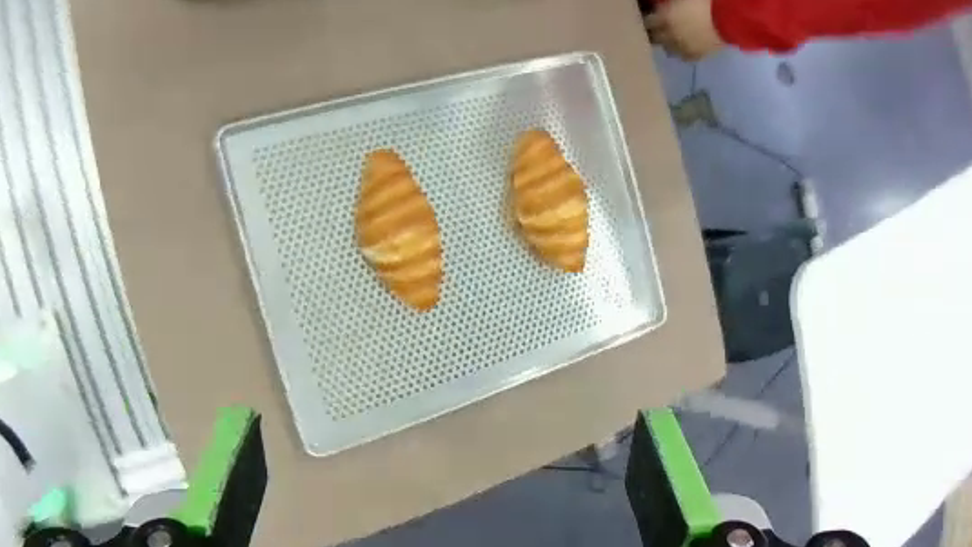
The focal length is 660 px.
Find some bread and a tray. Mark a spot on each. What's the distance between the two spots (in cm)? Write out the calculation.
Bread: pixel (398, 235), depth: about 56.0 cm
Tray: pixel (369, 367), depth: about 59.2 cm
Difference in the image plane: about 12.5 cm
Depth difference = 59.2 - 56.0 = 3.2 cm
Straight-line distance = sqrt(difference in the image plane^2 + depth difference^2) = sqrt(12.5^2 + 3.2^2) = 12.9 cm
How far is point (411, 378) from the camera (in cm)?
60.4
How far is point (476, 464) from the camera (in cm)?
62.7
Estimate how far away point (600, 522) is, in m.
1.691
